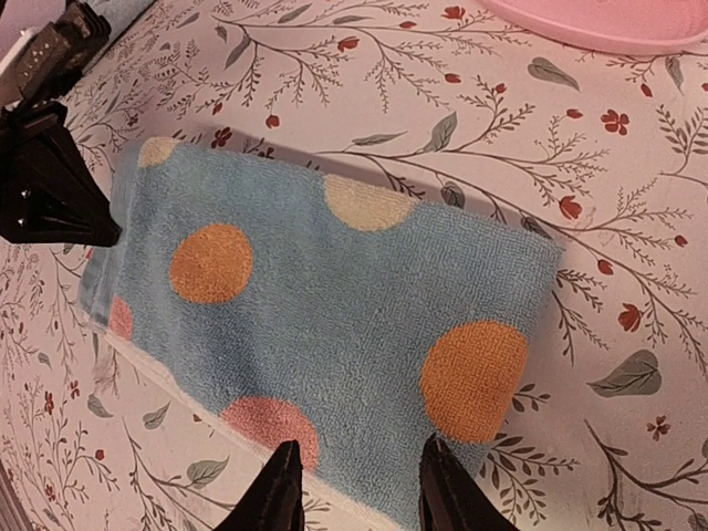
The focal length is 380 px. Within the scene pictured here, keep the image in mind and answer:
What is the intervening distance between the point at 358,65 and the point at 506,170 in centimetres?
11.5

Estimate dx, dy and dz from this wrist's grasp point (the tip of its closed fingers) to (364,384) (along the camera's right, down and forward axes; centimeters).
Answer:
(0.2, -0.4, 5.1)

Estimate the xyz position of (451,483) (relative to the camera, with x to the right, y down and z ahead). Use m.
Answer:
(0.020, 0.046, 0.068)

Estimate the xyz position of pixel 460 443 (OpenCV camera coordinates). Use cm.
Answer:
(3.9, 6.7, 12.5)

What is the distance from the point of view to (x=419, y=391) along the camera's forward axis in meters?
0.135

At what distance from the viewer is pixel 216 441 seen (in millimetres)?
167

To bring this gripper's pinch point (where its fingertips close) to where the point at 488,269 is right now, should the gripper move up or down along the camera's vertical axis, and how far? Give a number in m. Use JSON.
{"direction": "up", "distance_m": 0.050}

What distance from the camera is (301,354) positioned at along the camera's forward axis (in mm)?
156

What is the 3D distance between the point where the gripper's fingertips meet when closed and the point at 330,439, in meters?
0.054

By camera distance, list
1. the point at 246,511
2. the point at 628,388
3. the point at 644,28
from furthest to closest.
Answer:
the point at 644,28 → the point at 628,388 → the point at 246,511

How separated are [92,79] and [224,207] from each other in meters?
0.376

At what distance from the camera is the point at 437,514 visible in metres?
0.076

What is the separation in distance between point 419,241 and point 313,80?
0.140 metres

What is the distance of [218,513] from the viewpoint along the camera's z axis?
155mm

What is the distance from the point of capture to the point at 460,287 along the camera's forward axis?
13.8 cm

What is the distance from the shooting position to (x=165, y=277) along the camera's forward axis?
0.188 meters

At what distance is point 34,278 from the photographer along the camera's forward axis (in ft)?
0.882

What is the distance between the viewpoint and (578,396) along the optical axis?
0.127 m

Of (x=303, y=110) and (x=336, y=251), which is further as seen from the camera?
(x=303, y=110)

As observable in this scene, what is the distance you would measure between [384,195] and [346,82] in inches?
3.88

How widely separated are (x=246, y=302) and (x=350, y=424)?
0.073 m

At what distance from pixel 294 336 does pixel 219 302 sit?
0.145ft

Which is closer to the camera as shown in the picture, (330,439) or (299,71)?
(330,439)

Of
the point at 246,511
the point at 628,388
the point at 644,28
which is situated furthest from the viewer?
the point at 644,28

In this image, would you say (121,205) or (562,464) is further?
(121,205)

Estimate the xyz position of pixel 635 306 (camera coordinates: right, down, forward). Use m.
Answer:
(0.118, 0.019, 0.129)

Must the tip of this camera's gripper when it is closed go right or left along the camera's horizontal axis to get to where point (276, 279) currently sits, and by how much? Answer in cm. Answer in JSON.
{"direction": "left", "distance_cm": 3.8}
